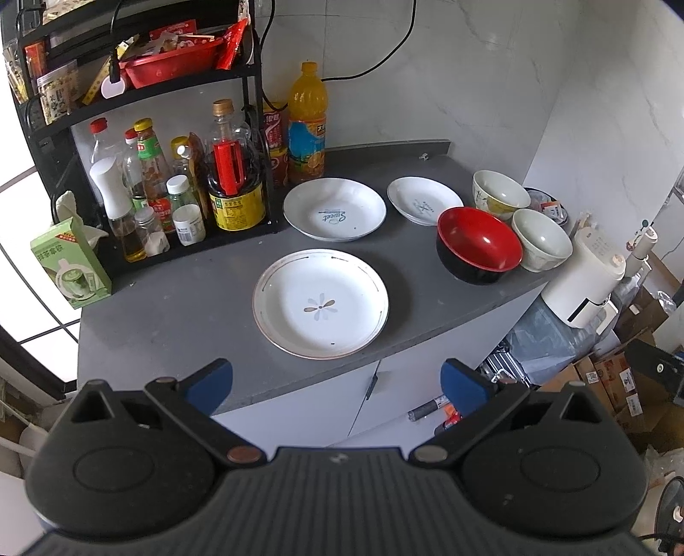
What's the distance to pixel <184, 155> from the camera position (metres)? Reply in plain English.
In camera coordinates, pixel <184, 155> has a depth of 0.461 metres.
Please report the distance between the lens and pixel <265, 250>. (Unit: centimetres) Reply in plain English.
The camera sees pixel <265, 250> at a depth of 57.2 centimetres.
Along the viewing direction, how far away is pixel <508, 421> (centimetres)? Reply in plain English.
Pixel <508, 421> has a depth from the camera of 7.4 centimetres.
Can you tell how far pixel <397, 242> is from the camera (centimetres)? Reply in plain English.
The z-distance from the camera to pixel <397, 242> is 60.9 centimetres.
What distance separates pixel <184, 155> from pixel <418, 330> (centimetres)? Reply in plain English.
Going straight from pixel <184, 155> to pixel <418, 330> covers 47.7 centimetres.
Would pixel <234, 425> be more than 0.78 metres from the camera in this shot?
No.
